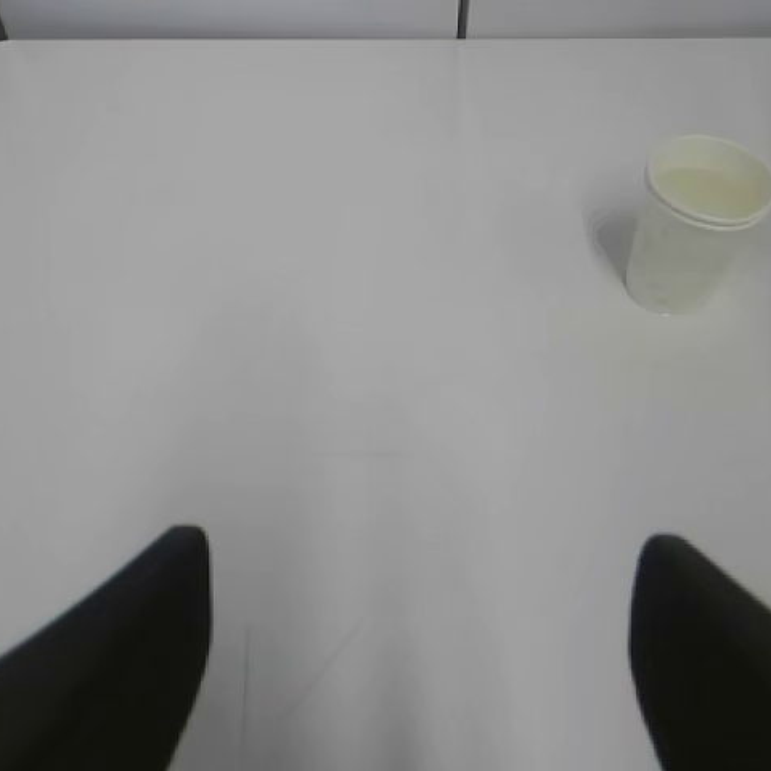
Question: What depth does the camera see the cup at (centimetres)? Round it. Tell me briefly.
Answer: About 43 centimeters from the camera.

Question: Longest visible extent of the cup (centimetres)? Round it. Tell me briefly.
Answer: Maybe 10 centimeters.

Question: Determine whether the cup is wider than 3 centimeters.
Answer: Yep.

